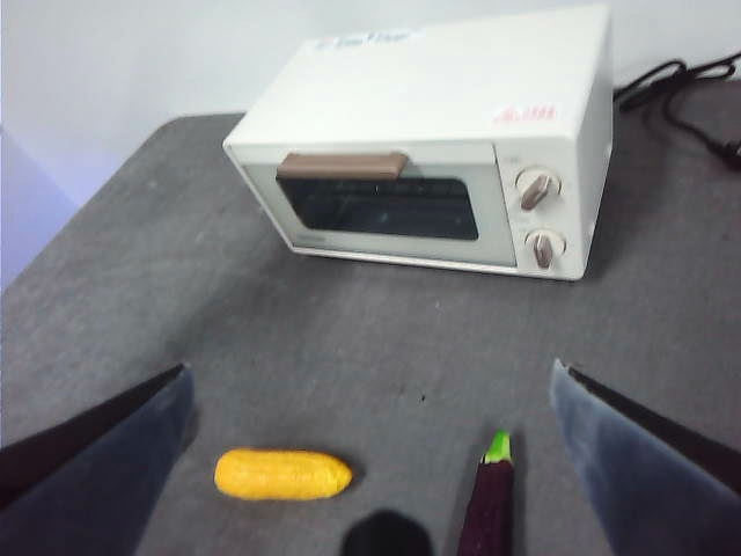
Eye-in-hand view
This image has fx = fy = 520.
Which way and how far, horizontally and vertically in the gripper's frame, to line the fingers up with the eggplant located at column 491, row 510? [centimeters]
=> It's 8.7 centimeters to the right and 24.3 centimeters down in the gripper's frame.
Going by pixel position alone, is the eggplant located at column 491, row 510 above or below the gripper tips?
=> In the picture, the eggplant located at column 491, row 510 is below the gripper tips.
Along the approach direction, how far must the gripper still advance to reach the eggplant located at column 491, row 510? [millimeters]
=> 197 millimeters.
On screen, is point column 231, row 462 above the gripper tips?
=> No.
